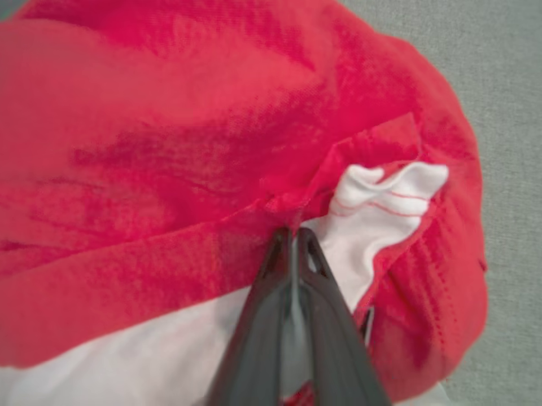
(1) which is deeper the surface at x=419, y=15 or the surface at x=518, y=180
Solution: The surface at x=419, y=15 is the farther one.
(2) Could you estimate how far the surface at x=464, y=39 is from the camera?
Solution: Close to 16.2 cm.
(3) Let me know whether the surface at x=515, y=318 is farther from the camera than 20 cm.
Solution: No.
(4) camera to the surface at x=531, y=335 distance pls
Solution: That's 12.3 cm.
